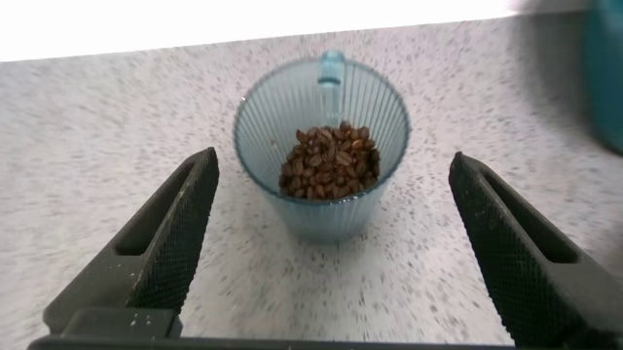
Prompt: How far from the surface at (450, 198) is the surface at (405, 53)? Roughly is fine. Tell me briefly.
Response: Straight line: 15 centimetres.

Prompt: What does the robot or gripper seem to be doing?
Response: Possibly reaching to grasp a cup

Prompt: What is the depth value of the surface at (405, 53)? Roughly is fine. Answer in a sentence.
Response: I'd say 31 centimetres.

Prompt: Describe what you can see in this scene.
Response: A pale blue-green ribbed cup with dark brown coffee beans in it stands on a speckled grey surface. Two black gripper fingers reach in from the lower left and right, one on each side of it. Part of a teal object shows at the upper right edge.

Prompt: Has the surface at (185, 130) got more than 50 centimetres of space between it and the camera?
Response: No

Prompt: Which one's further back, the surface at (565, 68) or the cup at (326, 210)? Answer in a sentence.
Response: The surface at (565, 68) is the more distant one.

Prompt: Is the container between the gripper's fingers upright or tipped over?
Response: Upright

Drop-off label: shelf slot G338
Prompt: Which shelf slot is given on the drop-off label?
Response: G338

